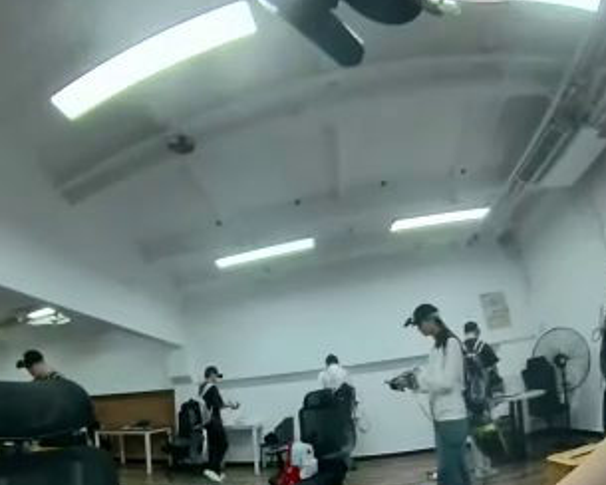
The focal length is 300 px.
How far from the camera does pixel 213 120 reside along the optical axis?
271.6cm

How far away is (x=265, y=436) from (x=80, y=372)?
407.9 centimetres

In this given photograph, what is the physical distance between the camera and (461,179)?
162.68 inches

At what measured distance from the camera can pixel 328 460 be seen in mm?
1979

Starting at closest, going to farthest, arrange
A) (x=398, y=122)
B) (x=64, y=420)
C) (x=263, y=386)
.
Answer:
(x=64, y=420)
(x=398, y=122)
(x=263, y=386)

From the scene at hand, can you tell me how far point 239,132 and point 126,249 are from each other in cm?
218.8

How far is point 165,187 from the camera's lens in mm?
3297

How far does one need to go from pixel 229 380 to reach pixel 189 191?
297.1cm

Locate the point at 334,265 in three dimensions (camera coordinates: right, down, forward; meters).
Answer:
(0.509, 0.355, 5.017)

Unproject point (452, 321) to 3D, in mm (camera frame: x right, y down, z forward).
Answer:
(2315, 1063, 4580)

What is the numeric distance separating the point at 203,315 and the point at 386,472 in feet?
12.07

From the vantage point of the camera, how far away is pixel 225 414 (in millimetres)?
4116

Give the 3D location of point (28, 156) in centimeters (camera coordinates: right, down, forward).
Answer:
(-256.4, -109.1, 228.2)

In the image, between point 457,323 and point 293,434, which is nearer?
point 293,434

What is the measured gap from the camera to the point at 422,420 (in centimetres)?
403.9

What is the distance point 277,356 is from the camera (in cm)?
445.6

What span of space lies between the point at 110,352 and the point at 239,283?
9.720 feet

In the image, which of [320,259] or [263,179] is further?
[320,259]

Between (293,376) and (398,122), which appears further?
(293,376)

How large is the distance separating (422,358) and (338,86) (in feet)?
12.16

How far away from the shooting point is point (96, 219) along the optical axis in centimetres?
319.0

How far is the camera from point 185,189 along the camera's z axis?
3409 mm

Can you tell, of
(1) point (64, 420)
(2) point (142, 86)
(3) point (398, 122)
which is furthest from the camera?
(3) point (398, 122)
